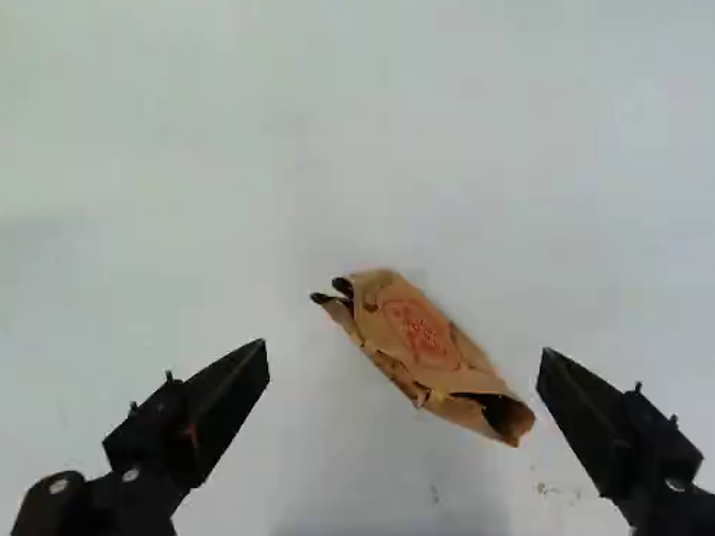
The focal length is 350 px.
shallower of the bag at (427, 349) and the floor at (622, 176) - the bag
